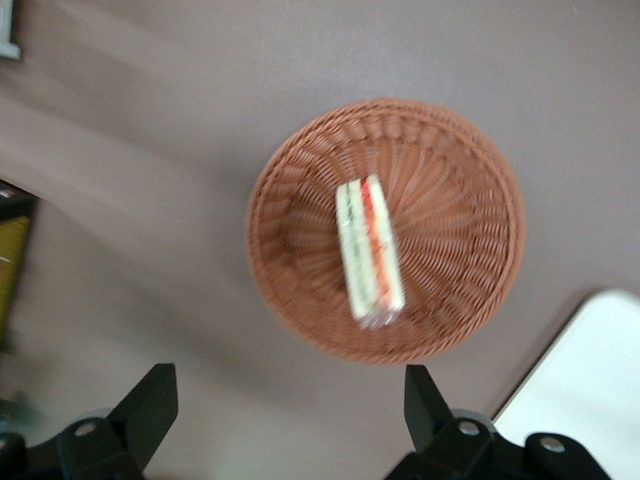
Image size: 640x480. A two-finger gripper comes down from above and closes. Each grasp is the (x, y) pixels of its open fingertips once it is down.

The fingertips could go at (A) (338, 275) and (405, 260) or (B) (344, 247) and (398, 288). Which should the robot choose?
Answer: A

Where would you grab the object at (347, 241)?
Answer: [[337, 268], [405, 259]]

